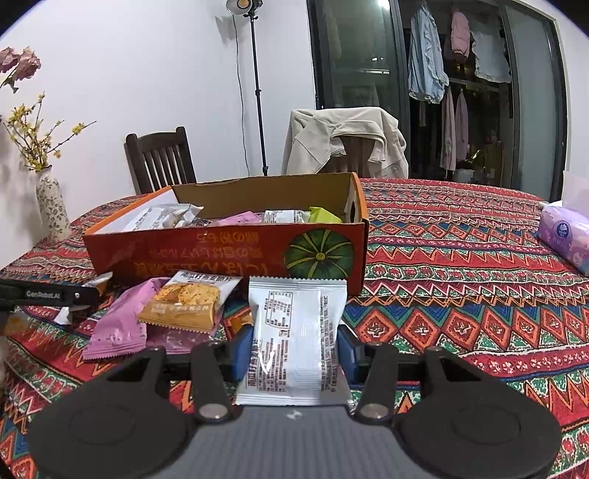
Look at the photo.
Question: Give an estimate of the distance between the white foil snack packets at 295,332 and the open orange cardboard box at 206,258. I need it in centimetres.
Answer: 14.3 cm

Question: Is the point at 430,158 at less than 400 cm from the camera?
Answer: yes

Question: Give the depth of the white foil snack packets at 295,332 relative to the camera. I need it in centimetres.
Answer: 13.1 cm

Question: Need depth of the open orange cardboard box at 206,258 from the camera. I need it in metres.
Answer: 0.242 m

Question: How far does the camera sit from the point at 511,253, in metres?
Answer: 0.281 m

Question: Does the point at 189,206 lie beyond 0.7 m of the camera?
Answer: no

